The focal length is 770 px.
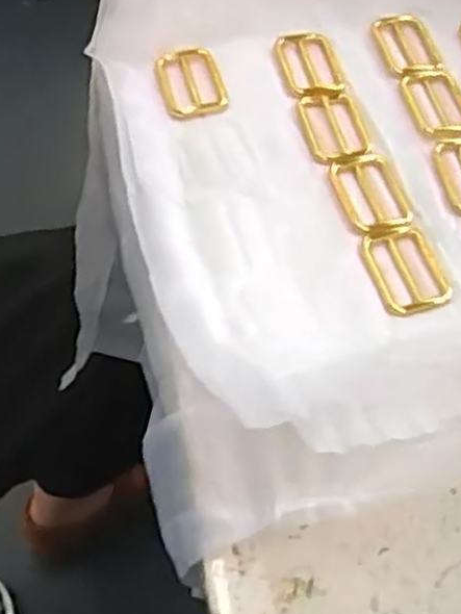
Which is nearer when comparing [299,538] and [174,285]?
[299,538]

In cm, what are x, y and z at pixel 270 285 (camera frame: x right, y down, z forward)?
(1.7, -0.9, 32.8)

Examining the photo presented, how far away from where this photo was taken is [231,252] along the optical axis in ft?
1.12

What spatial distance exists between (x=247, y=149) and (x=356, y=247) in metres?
0.08

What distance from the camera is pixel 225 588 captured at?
0.884 feet

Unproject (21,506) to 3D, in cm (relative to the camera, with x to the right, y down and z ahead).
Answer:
(-25.8, 24.8, 97.4)

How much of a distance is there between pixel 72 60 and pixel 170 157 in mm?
1745

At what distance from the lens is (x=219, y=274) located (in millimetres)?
332

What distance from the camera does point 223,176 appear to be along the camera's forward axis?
36.6 cm

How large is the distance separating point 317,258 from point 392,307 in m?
0.04

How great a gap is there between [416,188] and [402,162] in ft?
0.06

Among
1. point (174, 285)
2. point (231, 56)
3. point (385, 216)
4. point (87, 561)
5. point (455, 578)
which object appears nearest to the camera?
point (455, 578)

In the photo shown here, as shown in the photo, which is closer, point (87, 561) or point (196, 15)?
point (196, 15)

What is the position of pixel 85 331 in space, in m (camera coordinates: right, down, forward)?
(-0.083, 0.014, 0.457)

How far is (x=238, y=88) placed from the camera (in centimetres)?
40.3

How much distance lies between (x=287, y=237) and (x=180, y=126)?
0.281 ft

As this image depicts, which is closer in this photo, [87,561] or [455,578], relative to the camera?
[455,578]

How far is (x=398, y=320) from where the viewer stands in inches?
12.66

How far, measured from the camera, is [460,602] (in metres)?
0.27

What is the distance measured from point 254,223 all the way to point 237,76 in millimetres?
99

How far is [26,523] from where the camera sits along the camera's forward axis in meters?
0.98

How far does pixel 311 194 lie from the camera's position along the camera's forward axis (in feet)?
1.20

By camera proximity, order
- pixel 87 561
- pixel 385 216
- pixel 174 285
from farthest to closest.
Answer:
pixel 87 561 → pixel 385 216 → pixel 174 285
